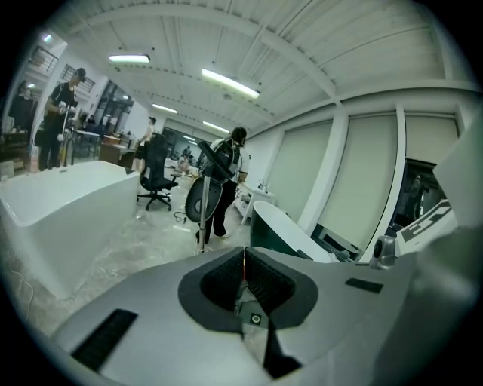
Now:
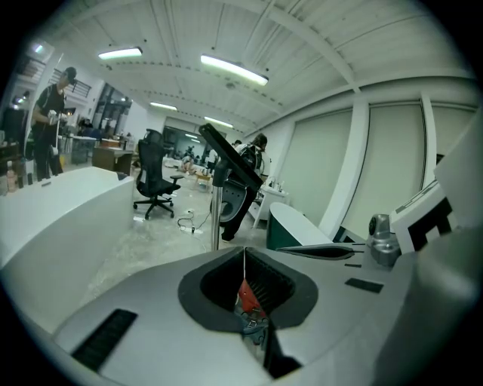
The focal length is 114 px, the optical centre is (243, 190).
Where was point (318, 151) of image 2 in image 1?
[302, 158]
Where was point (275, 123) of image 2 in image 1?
[267, 131]
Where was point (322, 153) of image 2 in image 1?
[305, 159]
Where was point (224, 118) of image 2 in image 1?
[221, 124]
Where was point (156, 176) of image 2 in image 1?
[158, 173]
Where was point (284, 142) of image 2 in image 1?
[274, 148]
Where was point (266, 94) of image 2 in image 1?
[259, 105]
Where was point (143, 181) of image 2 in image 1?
[147, 176]
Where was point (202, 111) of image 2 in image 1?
[201, 116]
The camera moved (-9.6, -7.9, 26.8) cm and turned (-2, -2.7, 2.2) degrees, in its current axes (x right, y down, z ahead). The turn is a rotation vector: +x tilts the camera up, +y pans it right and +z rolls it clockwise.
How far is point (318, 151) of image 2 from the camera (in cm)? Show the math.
Same point in image 1: (302, 158)
Lens distortion: too large to triangulate
Depth: about 182.0 cm
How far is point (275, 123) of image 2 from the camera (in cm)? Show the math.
Same point in image 1: (267, 131)
Lens distortion: too large to triangulate
Depth: about 323.2 cm
